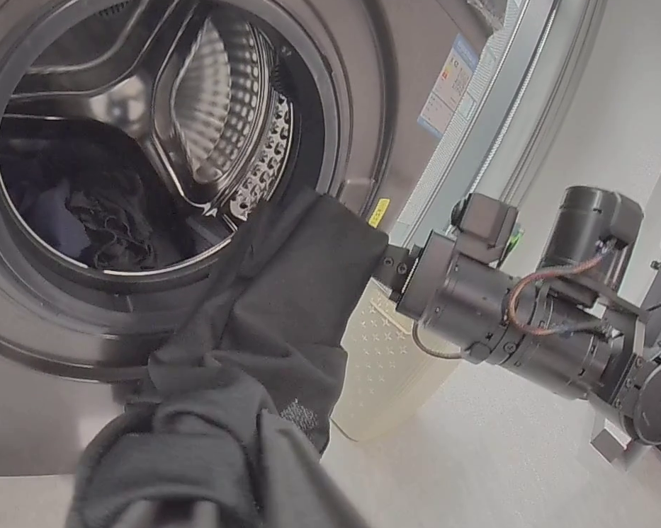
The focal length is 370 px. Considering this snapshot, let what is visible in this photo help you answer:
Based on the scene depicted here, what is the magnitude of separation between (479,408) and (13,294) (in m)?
1.384

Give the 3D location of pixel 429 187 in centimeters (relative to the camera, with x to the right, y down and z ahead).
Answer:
(56.6, -41.6, 207.5)

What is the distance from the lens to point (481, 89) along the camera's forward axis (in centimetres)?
190.2

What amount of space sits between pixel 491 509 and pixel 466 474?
11.1 centimetres

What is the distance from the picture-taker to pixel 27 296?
233 mm

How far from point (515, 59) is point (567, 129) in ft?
2.053

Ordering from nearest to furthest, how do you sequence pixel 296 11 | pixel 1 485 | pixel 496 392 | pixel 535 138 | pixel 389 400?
pixel 296 11
pixel 1 485
pixel 389 400
pixel 496 392
pixel 535 138

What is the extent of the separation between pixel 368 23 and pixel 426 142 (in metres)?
0.169

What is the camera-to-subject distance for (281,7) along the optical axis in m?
0.235

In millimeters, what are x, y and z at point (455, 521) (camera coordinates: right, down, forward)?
(299, 562, 736)

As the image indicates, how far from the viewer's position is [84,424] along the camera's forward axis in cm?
35.0

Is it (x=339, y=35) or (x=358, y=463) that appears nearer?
(x=339, y=35)

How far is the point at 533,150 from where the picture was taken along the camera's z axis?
2.016 m

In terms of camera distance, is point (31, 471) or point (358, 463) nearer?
point (31, 471)

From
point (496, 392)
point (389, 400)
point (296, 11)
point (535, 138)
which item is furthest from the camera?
point (535, 138)

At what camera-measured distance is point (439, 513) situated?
73.8 centimetres

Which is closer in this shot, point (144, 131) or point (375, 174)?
point (375, 174)

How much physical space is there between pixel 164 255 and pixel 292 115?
0.239 meters

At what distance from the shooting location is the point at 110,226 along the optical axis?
37.9 cm

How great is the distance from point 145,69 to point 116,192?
185mm

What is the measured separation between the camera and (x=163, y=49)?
42.2 cm

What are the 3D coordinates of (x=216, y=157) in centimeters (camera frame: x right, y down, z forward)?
(-18.8, -18.1, 58.4)

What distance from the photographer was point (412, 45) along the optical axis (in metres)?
0.329
